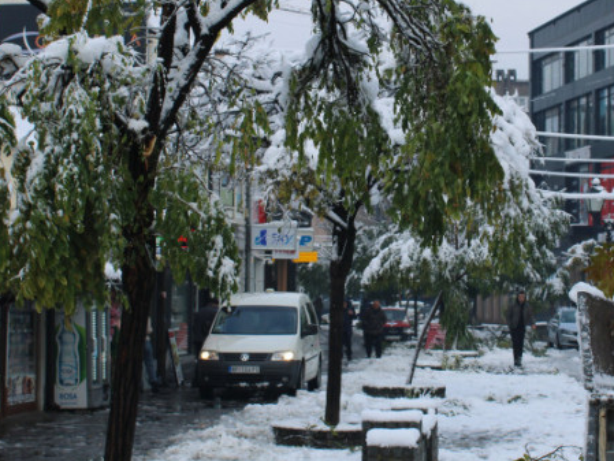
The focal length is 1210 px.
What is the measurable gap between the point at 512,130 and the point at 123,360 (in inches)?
511

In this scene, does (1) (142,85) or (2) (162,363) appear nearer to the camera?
(1) (142,85)

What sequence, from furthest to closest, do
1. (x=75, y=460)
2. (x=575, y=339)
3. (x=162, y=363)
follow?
(x=575, y=339) > (x=162, y=363) > (x=75, y=460)

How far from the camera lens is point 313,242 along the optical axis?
25.9m

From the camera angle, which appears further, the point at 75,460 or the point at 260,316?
the point at 260,316

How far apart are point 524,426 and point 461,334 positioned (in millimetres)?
18431

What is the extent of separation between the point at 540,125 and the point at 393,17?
71921 mm

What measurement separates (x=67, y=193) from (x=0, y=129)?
2.07ft

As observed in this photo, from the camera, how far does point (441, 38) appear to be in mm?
7678

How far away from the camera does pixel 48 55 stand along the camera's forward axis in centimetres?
703

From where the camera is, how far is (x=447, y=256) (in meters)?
25.5

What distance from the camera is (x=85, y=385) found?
2028cm

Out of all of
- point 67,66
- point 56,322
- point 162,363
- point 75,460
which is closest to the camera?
point 67,66

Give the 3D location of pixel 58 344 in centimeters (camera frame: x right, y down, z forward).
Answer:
(-404, 184, 2022)

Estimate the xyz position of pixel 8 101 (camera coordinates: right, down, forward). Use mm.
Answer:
(-1749, -759, 7258)

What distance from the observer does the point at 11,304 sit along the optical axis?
18.3 m

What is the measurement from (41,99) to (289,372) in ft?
49.4

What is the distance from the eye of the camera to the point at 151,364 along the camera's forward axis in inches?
962

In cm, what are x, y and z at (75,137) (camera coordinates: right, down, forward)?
(-128, -52, 686)

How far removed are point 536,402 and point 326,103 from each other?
14.0 m

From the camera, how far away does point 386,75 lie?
10117 millimetres

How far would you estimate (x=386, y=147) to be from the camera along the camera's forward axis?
8622 millimetres

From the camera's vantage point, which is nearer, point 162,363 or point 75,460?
point 75,460
